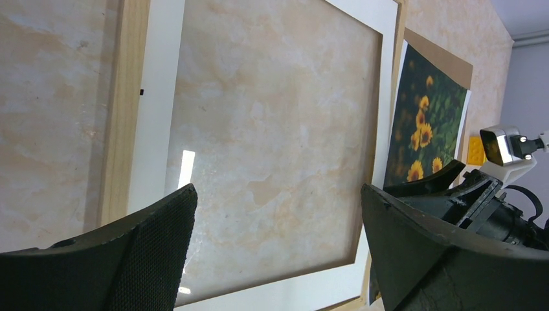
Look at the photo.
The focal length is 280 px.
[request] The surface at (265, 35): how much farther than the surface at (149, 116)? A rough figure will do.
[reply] About 2 inches
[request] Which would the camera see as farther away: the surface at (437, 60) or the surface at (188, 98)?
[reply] The surface at (437, 60)
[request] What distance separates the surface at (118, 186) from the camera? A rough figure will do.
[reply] About 8 inches
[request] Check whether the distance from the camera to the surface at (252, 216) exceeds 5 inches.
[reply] Yes
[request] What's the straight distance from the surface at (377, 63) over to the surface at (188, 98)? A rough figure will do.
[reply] About 11 inches
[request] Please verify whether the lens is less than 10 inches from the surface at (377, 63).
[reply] No
